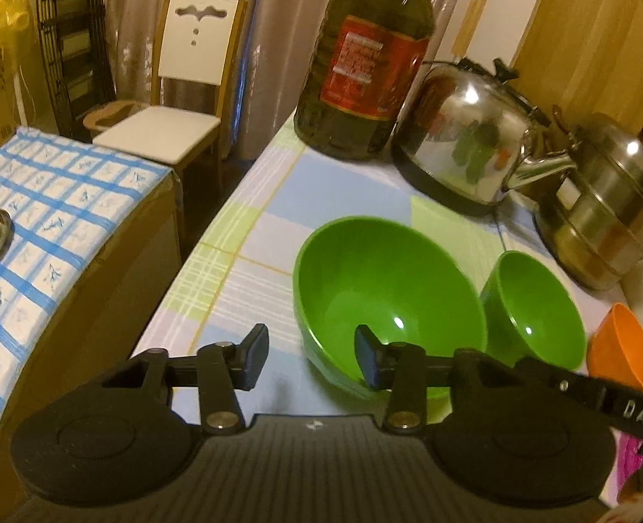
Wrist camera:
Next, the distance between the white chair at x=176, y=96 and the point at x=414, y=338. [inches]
About 68.3in
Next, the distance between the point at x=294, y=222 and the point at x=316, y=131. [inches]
About 7.0in
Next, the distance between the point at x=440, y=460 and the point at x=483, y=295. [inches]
About 10.6in
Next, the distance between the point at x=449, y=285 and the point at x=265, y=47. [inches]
About 57.1in
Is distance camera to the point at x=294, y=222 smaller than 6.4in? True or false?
False
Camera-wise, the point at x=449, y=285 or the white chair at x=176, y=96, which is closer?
The point at x=449, y=285
